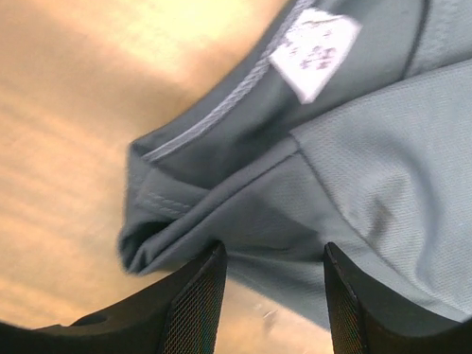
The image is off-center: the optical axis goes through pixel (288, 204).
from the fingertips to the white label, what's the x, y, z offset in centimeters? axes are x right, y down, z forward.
[1.7, -7.8, -1.1]

